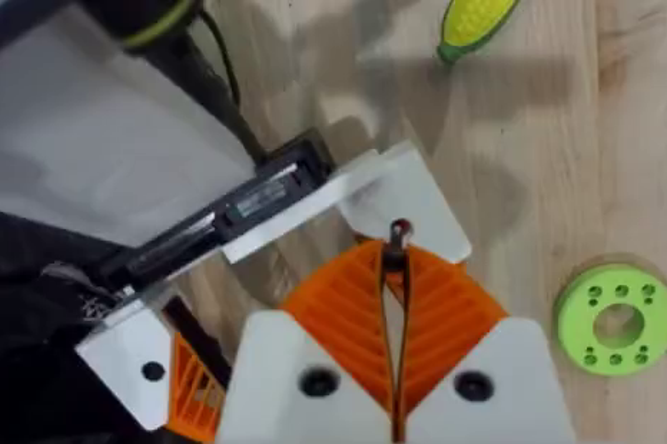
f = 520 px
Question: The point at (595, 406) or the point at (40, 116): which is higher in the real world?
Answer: the point at (40, 116)

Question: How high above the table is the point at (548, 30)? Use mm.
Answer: 0mm

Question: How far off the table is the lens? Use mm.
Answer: 392mm

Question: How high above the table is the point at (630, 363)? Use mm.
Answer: 21mm

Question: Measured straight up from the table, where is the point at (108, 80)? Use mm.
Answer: 259mm

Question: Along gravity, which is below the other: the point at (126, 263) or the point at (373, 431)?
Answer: the point at (126, 263)

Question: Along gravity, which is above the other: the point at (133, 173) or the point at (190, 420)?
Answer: the point at (133, 173)

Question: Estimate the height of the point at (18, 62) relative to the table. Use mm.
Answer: 276mm

